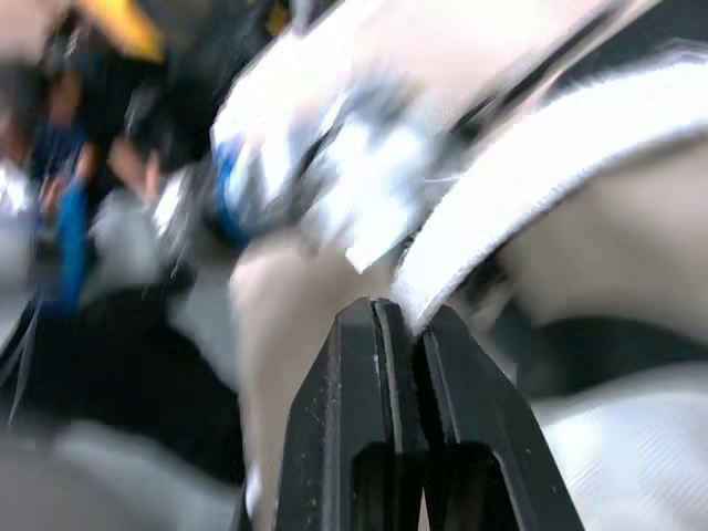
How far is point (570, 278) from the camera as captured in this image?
170 millimetres

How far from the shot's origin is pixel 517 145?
0.232ft

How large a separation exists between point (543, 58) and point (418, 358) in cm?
29.8

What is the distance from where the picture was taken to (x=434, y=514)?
65 mm

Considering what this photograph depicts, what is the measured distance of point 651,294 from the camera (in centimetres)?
16.1

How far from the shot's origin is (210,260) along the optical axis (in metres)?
0.291

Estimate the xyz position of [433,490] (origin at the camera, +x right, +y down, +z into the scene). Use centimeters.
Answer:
(1.2, 3.2, 6.2)

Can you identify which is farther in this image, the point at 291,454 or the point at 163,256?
the point at 163,256

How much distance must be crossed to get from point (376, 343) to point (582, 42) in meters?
0.305

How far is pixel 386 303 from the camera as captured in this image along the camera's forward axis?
0.253 feet

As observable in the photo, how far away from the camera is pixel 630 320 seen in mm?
159

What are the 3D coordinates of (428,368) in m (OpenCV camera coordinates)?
(0.011, 0.015, 0.065)

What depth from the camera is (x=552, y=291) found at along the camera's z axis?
17.0cm

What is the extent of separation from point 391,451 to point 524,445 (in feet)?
0.061

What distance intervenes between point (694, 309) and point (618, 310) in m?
0.024

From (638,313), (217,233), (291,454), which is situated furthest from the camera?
(217,233)

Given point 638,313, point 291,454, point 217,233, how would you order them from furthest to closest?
point 217,233, point 638,313, point 291,454

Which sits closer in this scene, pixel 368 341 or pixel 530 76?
pixel 368 341

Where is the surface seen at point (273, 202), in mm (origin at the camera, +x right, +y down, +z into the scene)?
(-45, -38, 245)

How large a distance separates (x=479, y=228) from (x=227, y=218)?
0.729ft

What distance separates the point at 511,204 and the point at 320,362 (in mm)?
39

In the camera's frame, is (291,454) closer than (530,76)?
Yes

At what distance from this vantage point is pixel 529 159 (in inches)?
2.62
